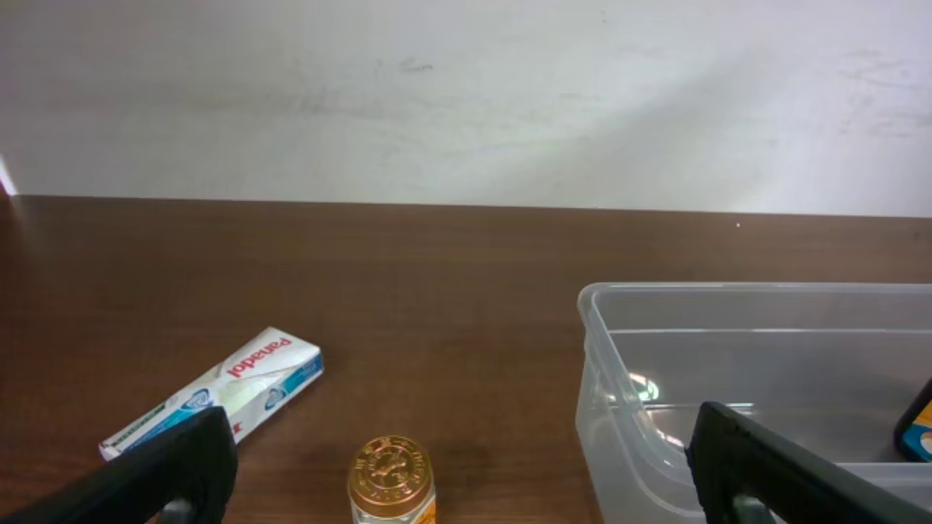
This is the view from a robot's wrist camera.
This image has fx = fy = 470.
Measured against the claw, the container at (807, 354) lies right.
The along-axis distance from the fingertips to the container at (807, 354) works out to 18.5 cm.
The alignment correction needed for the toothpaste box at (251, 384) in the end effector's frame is 13.8 cm to the left and 12.9 cm down.
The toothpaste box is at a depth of 29.9 cm.
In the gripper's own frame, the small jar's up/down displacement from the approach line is 11.8 cm down.
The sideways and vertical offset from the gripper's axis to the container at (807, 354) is 22.7 cm to the right and 12.1 cm down.
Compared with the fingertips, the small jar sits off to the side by 3.3 cm to the left.
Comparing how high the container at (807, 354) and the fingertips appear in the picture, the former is higher.
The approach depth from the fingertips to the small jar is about 7.5 cm.
